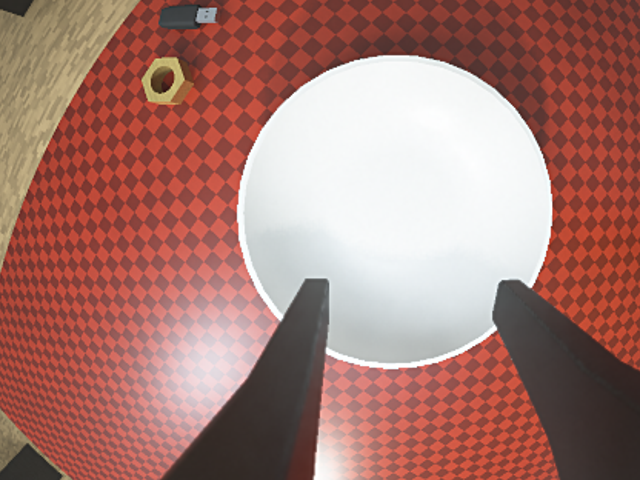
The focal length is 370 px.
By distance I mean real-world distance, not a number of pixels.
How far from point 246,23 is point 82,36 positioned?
126.6 centimetres

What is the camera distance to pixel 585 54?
0.542ft

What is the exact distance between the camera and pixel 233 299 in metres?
0.220

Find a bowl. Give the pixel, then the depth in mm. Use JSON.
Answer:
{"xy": [396, 206], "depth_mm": 195}

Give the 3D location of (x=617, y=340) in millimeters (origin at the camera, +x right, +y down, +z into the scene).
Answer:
(222, 78, 203)

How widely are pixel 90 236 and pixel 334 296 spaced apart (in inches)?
6.83

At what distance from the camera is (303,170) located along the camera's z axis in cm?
18.8

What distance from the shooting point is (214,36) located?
0.613 feet

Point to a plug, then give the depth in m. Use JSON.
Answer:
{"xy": [188, 16], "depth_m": 0.176}

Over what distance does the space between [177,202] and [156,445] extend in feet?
0.690

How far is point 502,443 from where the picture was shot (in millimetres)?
230

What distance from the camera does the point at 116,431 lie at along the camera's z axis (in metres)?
0.262

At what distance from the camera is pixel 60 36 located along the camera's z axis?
0.970m

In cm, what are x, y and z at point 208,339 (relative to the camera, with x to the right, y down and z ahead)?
(-7.4, 6.5, 22.9)

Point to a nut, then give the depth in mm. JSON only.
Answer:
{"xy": [159, 76], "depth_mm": 189}

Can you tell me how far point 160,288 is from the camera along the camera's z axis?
8.82 inches

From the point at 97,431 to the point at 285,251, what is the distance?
0.876 ft
